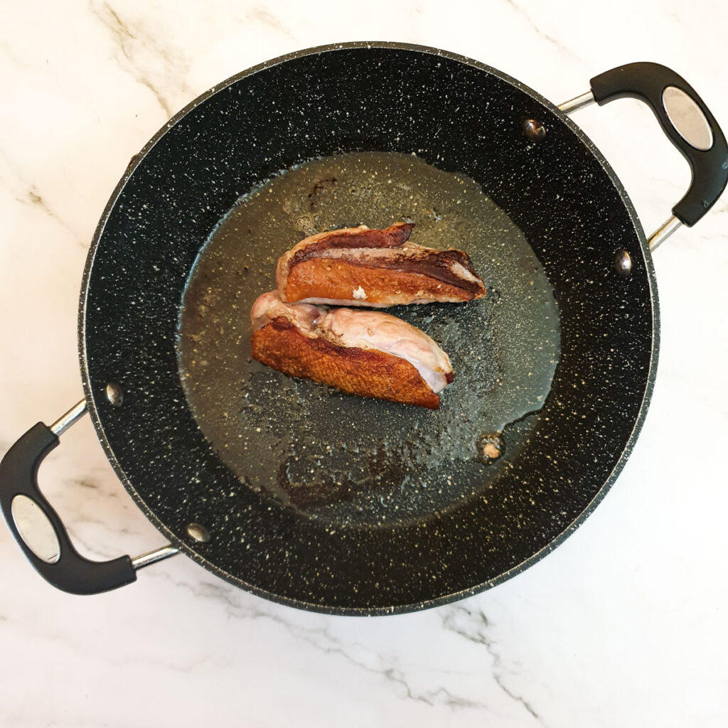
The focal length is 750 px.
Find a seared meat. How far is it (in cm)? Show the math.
Position in the image: (375, 269)
Opposite edges: (276, 266), (477, 275)
Span in the image = sqrt((477 - 276)^2 + (275 - 266)^2) = 201 px
Actual span ≈ 11.0 cm
Distance = focal length * actual span / span in the image = 750 * 11.0 / 201 = 41.0 cm
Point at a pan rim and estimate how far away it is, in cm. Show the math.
Position in the image: (435, 600)
Opposite edges: (143, 508), (601, 158)
Span in the image = sqrt((601 - 143)^2 + (508 - 158)^2) = 576 px
Actual span ≈ 30.0 cm
Distance = focal length * actual span / span in the image = 750 * 30.0 / 576 = 39.1 cm
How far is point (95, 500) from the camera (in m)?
0.434
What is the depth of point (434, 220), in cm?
44.5
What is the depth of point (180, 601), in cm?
43.1
